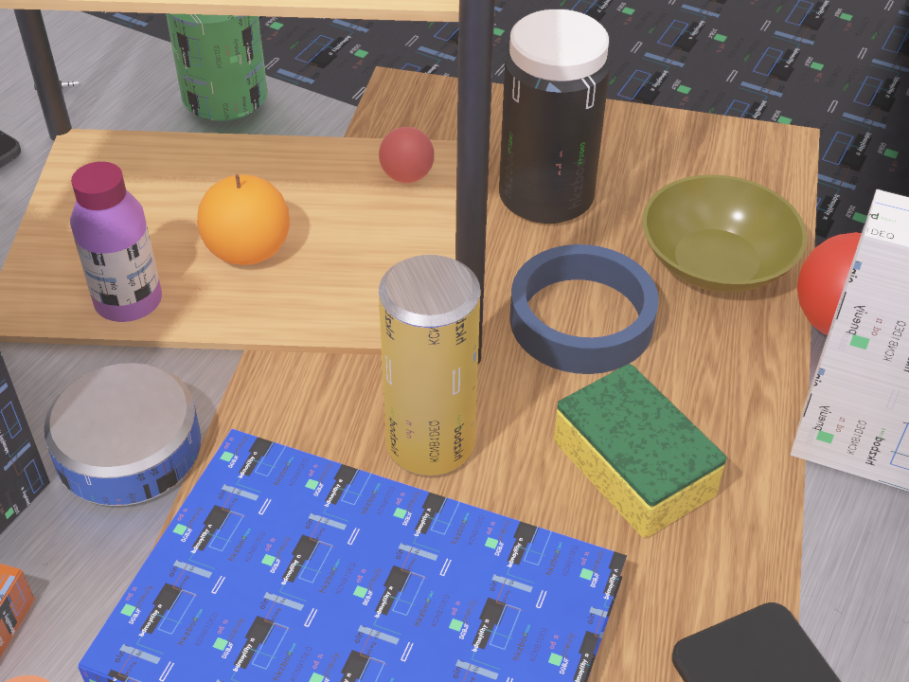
* **the sponge at <638, 449> distance from viewpoint:** 69.6 centimeters
* **farthest of the jar at <553, 115> and the spot at <530, 646>:** the jar at <553, 115>
* **the spot at <281, 62> compared to the bottle at <114, 244>, nearer:** the bottle at <114, 244>
* **the bottle at <114, 244> distance from the jar at <553, 115>:** 28.8 centimeters
* **lens-to-spot at <30, 285> distance:** 82.4 centimeters
